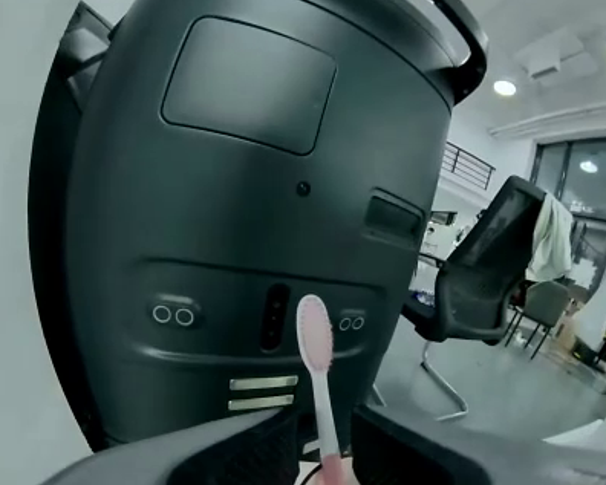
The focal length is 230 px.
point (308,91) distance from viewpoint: 23.4 cm.
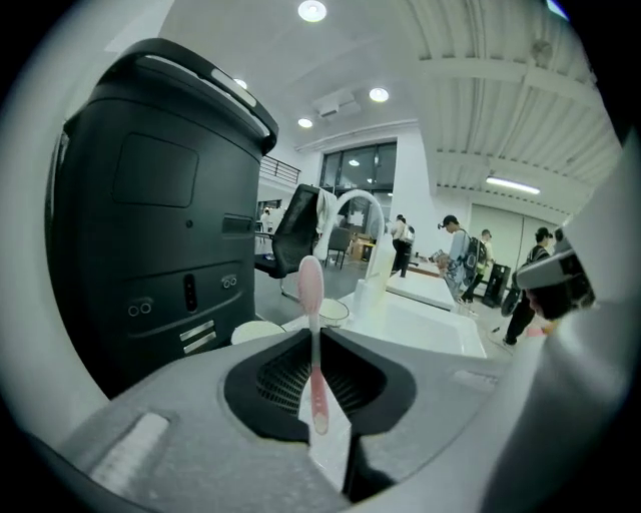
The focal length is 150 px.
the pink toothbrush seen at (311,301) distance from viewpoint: 10.0 cm.
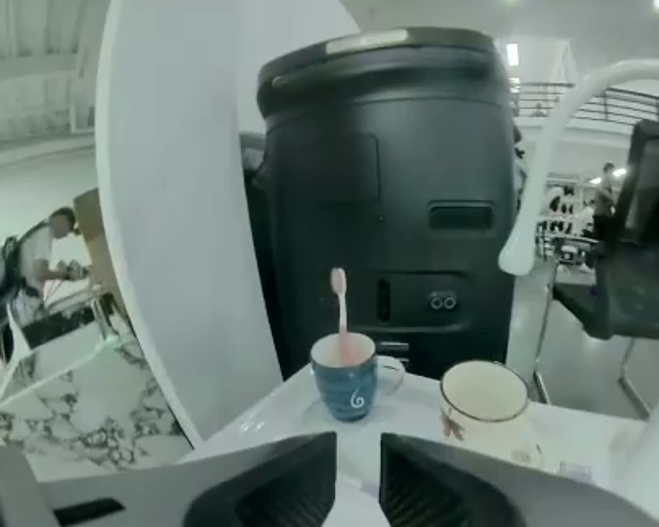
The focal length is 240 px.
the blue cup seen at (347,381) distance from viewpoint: 23.2 cm.
